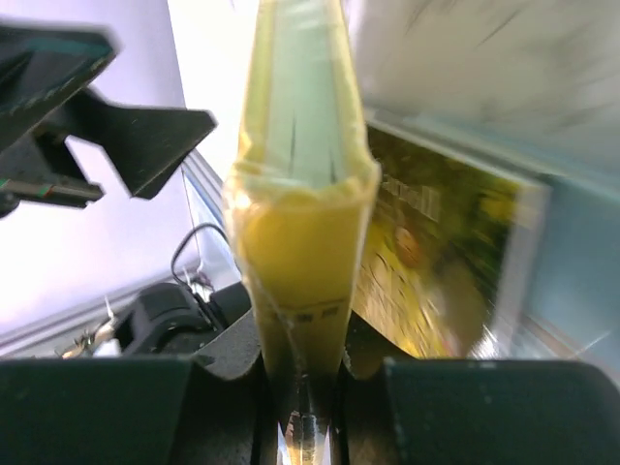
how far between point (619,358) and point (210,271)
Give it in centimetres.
64
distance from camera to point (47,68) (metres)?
0.14
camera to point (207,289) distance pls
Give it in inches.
28
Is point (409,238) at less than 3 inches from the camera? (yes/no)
No.
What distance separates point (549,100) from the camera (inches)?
5
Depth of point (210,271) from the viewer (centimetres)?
67
